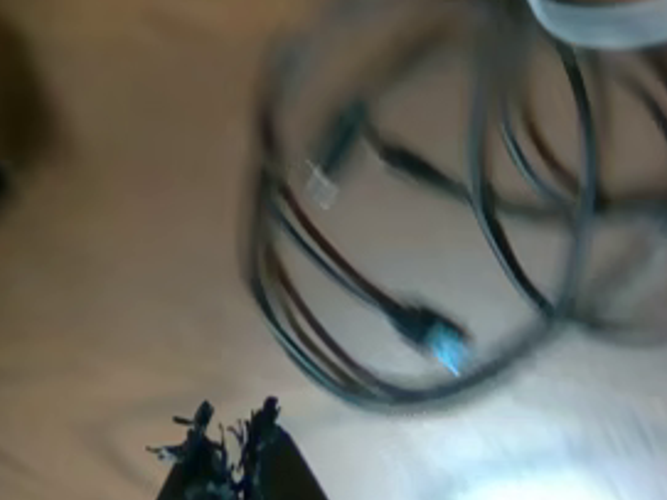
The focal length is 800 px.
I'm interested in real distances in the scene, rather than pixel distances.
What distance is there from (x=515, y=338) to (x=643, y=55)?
0.12 meters

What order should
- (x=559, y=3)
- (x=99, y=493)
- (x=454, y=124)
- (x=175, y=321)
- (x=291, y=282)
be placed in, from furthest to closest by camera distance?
(x=99, y=493), (x=175, y=321), (x=291, y=282), (x=454, y=124), (x=559, y=3)

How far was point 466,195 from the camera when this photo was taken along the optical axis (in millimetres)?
354

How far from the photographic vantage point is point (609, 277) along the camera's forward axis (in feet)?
1.11

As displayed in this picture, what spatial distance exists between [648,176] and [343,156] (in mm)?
125

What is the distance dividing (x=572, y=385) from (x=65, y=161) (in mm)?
279

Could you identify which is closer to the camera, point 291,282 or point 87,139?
point 291,282

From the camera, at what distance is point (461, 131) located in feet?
1.15

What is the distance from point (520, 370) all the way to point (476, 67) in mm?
130

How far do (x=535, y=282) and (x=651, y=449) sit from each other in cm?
7.9

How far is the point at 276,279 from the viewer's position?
39.2 cm

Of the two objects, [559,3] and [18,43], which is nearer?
[559,3]

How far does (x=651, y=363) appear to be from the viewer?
0.34m

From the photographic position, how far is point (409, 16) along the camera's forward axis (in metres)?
0.35

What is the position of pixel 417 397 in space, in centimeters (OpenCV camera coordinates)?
(3.6, 6.6, 37.5)

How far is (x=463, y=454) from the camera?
371 mm

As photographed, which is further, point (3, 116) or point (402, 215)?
point (3, 116)

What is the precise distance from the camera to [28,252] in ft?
1.47

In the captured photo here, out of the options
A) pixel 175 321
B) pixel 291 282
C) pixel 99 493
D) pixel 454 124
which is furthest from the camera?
pixel 99 493

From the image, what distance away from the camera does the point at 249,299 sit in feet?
1.31

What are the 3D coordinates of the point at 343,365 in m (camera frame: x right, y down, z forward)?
(0.003, 0.054, 0.385)

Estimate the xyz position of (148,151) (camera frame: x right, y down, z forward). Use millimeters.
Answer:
(-97, -52, 408)

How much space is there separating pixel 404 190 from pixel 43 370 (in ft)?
0.79
